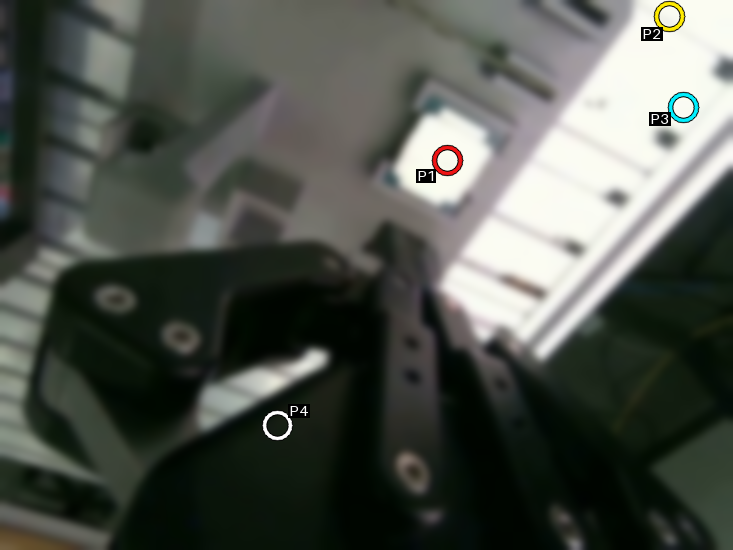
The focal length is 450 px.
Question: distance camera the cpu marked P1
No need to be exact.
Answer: ~0.24 meters.

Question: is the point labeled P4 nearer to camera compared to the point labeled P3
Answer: Yep.

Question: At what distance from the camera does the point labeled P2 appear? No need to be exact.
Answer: ~0.22 meters.

